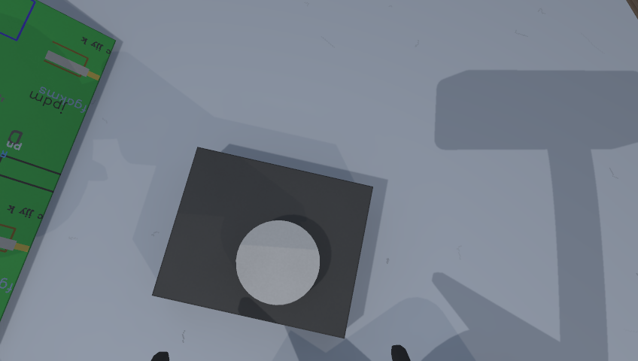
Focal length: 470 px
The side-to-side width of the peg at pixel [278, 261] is 0.03 m.
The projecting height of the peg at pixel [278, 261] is 0.01 m.
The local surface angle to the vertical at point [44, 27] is 56°.
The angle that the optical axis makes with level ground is 74°.
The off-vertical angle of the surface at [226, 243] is 90°.
